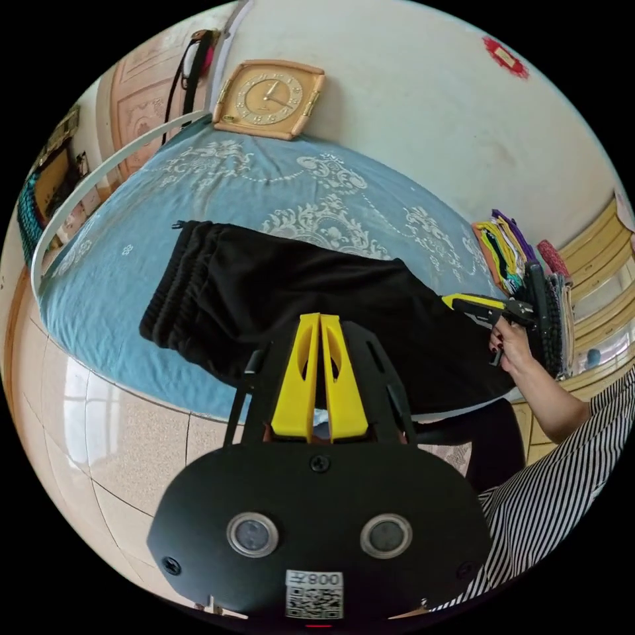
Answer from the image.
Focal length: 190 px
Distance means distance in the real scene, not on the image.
distance from the spot at pixel (220, 389) to the spot at pixel (169, 284):
234mm
which farther the spot at pixel (471, 332) vs the spot at pixel (220, 389):
the spot at pixel (471, 332)
the spot at pixel (230, 262) depth from viewpoint:
345mm
depth to the spot at pixel (219, 315):
324mm
the spot at pixel (384, 276) depth estimate:
521mm
lens-to-spot at pixel (168, 290) distance:
292mm
camera depth of the spot at pixel (169, 284):
296mm
